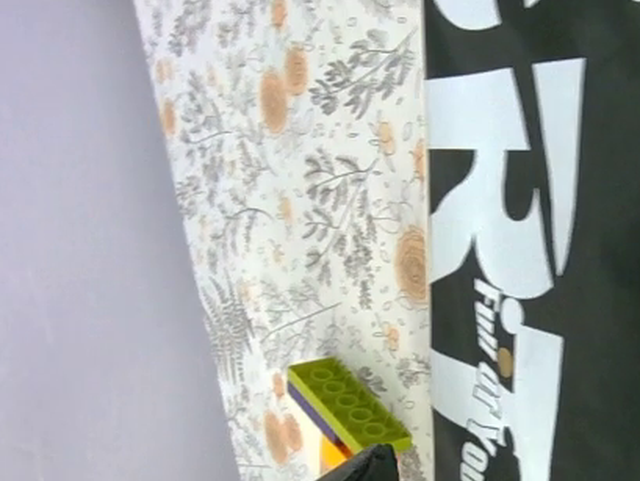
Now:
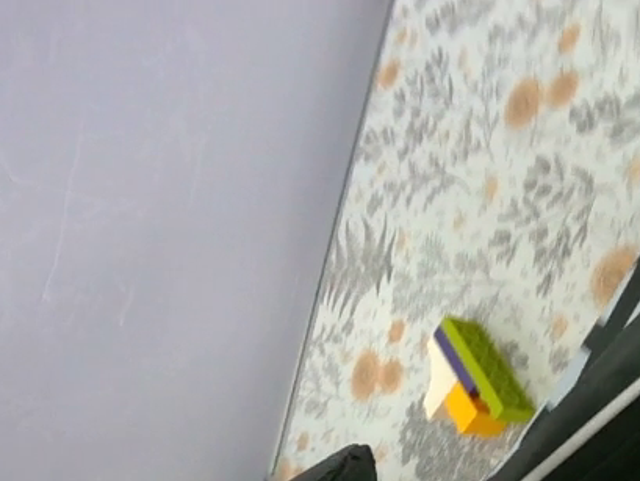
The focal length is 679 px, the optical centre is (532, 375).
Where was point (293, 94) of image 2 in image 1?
[100, 178]
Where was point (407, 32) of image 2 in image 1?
[162, 64]
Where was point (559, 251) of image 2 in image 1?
[361, 254]
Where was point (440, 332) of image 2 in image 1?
[290, 387]
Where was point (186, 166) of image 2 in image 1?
[26, 301]
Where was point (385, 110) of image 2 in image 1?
[181, 157]
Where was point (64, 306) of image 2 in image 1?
out of view
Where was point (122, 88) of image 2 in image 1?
out of view
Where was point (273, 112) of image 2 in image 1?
[88, 205]
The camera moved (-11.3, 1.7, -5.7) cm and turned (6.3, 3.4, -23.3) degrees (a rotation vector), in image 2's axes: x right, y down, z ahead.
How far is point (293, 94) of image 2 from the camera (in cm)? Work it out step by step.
In image 1: (100, 178)
Lens distortion: small
Without the rotation = (100, 178) rotated by (-6.3, -3.4, 23.3) degrees = (160, 89)
Parallax in x = 160 - 293 = -133 px
Pixels from centre = 160 - 532 = -372 px
Depth = (focal length * move right - pixels from centre * move ahead) / parallax = (679 * (-11.3) - (-372) * (-5.7)) / (-133) = (-7672.7 - 2120.4) / (-133) = -9793.1 / (-133) = 73.6 cm
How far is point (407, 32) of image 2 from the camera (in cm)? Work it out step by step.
In image 1: (162, 64)
Lens distortion: small
Without the rotation = (162, 64) rotated by (-6.3, -3.4, 23.3) degrees = (268, 18)
Parallax in x = 268 - 407 = -139 px
Pixels from centre = 268 - 532 = -264 px
Depth = (focal length * move right - pixels from centre * move ahead) / parallax = (679 * (-11.3) - (-264) * (-5.7)) / (-139) = (-7672.7 - 1504.8) / (-139) = -9177.5 / (-139) = 66.0 cm
